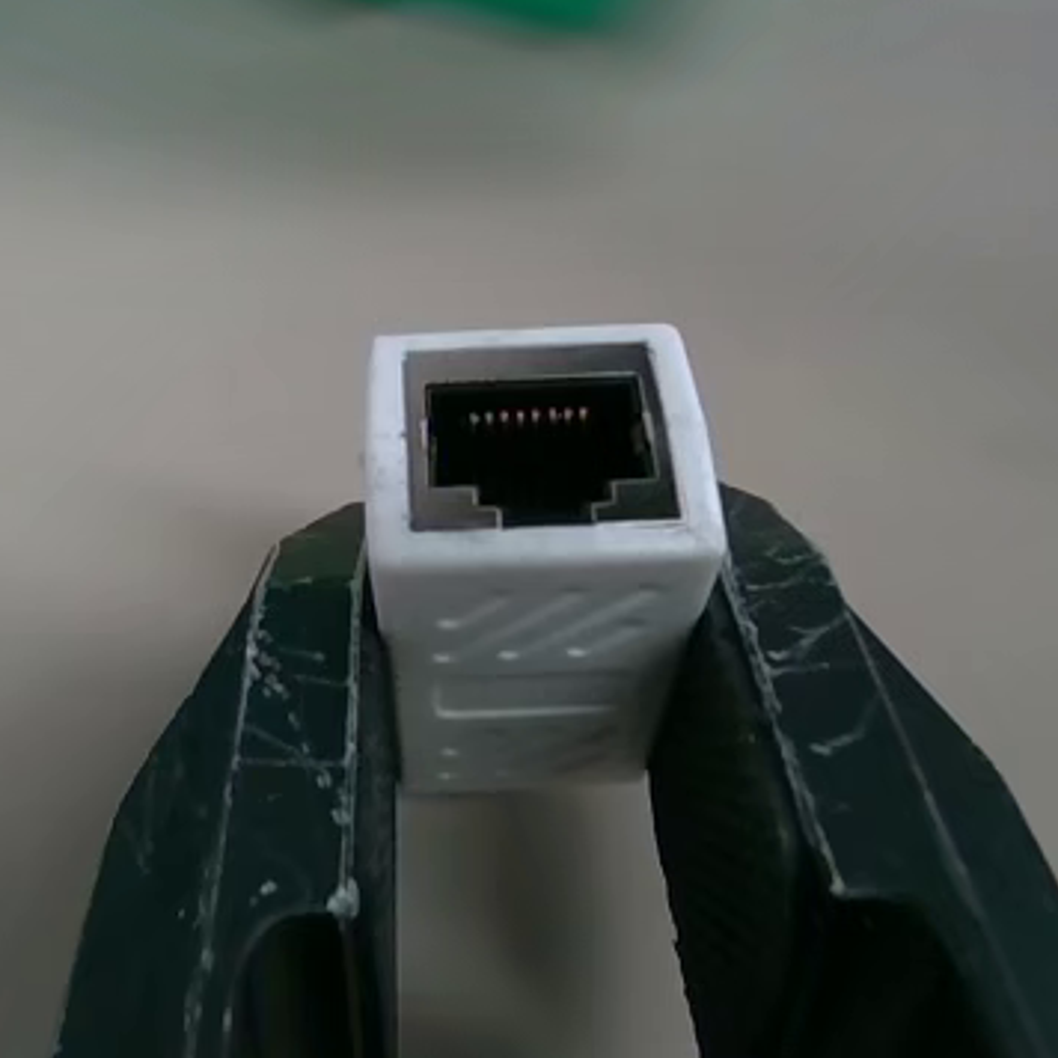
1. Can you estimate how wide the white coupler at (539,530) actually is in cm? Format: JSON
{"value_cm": 2.1}
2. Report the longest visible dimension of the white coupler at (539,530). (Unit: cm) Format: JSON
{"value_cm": 3.2}
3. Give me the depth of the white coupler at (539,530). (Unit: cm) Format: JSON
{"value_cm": 7.1}
